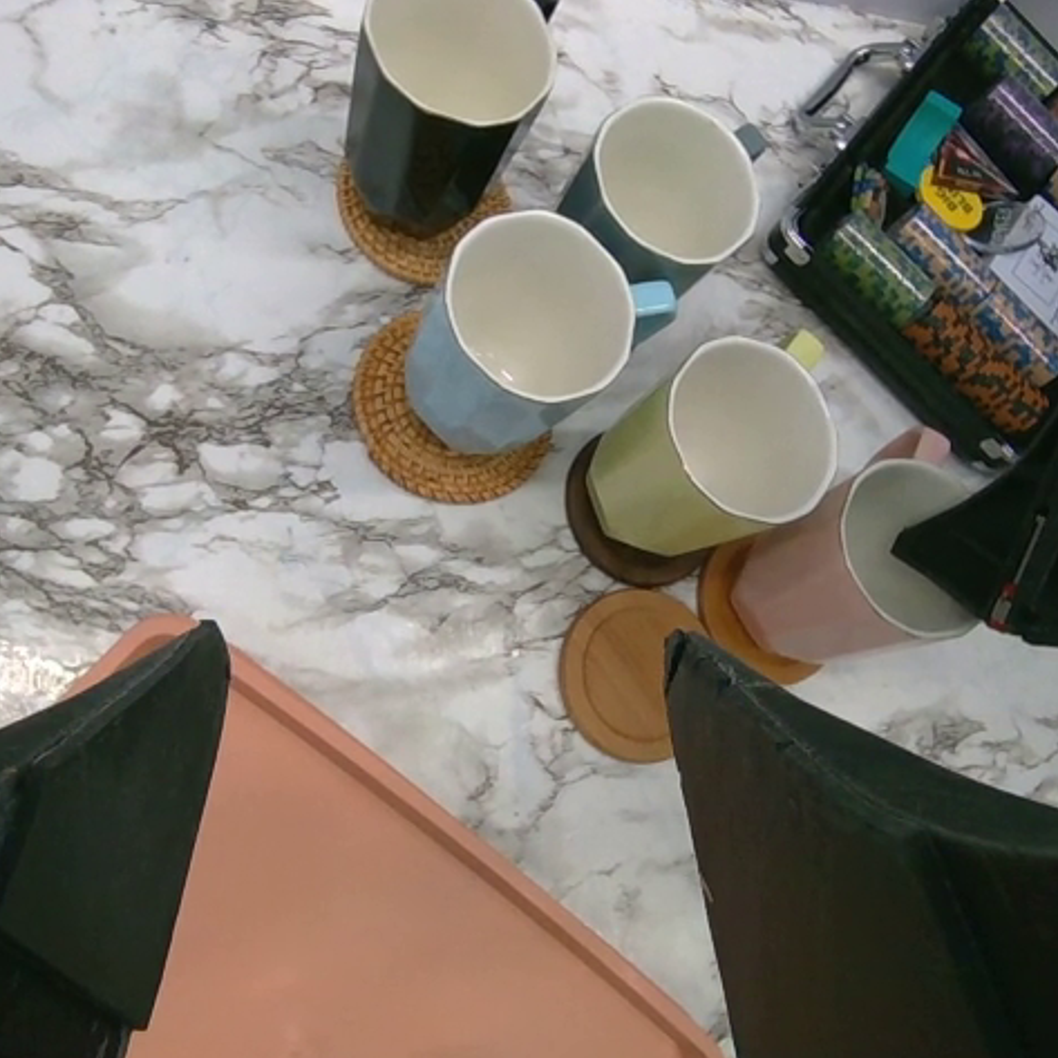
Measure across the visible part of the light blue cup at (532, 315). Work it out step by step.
Actual size ≈ 10.9 cm
Edge pixels: (430, 426), (598, 244)
Size in the image = √((598 − 430)² + (426 − 244)²) = 248 px
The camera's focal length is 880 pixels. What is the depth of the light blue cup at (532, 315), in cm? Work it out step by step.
Depth = focal length × actual size / size in the image = 880 × 10.9 / 248 = 38.7 cm
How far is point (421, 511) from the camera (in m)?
0.445
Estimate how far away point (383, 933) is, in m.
0.385
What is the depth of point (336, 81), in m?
0.481
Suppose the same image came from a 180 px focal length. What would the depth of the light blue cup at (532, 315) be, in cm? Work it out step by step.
Depth = focal length × actual size / size in the image = 180 × 10.9 / 248 = 7.9 cm
